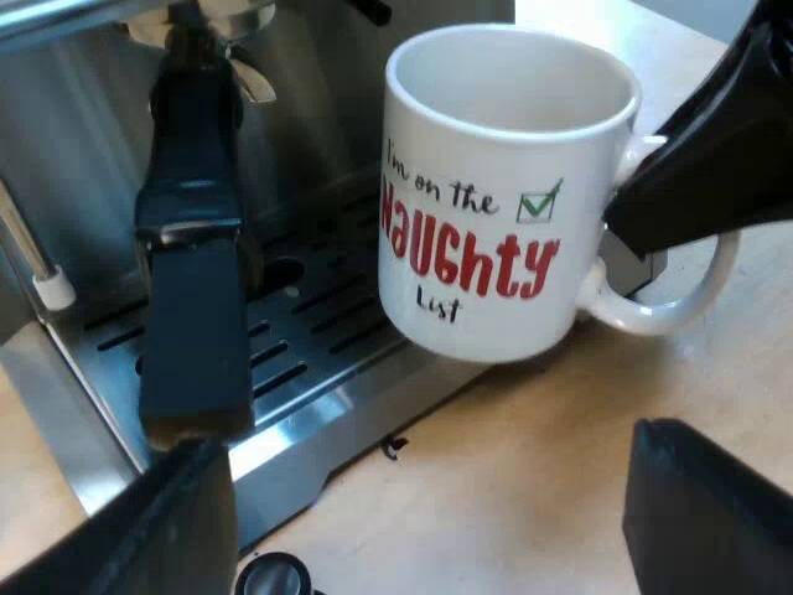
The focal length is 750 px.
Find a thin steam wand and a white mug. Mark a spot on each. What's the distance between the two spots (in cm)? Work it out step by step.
Thin steam wand: at (31, 254), depth ≈ 29.4 cm
White mug: at (496, 198), depth ≈ 22.2 cm
Gap across the image ≈ 17.2 cm
Depth gap = 29.4 - 22.2 = 7.2 cm
Distance = √(gap across the image² + depth gap²) = √(17.2² + 7.2²) = 18.6 cm
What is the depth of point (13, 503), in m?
0.34
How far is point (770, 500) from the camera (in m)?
0.09
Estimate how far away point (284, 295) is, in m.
0.35
